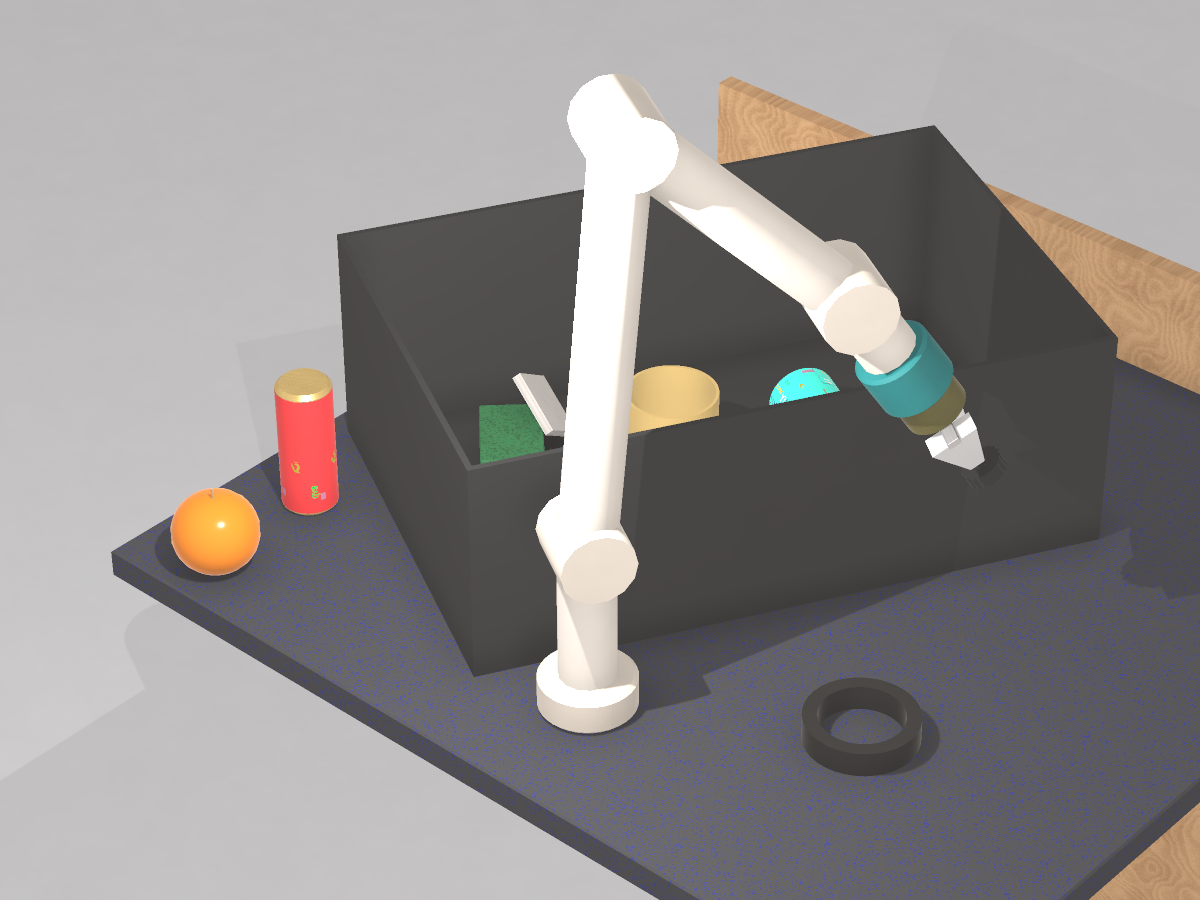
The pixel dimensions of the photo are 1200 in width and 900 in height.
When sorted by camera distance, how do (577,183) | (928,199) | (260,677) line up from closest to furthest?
1. (928,199)
2. (260,677)
3. (577,183)

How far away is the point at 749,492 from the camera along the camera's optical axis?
3.027m

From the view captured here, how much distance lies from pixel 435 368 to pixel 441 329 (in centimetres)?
4.3

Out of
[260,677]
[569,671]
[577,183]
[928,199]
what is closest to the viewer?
[569,671]

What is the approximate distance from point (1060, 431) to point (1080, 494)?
8.0cm

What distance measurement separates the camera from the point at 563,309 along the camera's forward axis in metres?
3.347

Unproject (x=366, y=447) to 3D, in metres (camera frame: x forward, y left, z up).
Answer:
(3.281, 0.219, 0.002)

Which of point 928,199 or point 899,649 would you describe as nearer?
point 899,649

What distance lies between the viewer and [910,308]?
3.489 m

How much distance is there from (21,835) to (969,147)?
1.961m

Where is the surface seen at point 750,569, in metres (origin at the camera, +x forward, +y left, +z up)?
(3.076, -0.133, -0.105)

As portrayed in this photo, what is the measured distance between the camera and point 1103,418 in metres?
3.118

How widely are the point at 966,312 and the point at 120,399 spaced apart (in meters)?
1.644

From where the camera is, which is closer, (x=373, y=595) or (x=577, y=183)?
(x=373, y=595)

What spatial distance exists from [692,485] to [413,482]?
271 mm

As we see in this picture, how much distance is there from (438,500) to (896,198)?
638 mm

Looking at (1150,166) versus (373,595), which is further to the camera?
(1150,166)

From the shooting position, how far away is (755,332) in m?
3.440

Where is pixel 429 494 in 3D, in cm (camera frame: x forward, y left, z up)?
(306.4, 15.0, -3.9)

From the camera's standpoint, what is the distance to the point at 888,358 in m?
2.873

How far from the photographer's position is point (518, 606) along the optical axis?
301.1 cm

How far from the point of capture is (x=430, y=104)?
5341 mm

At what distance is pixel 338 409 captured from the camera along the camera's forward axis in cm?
466.5
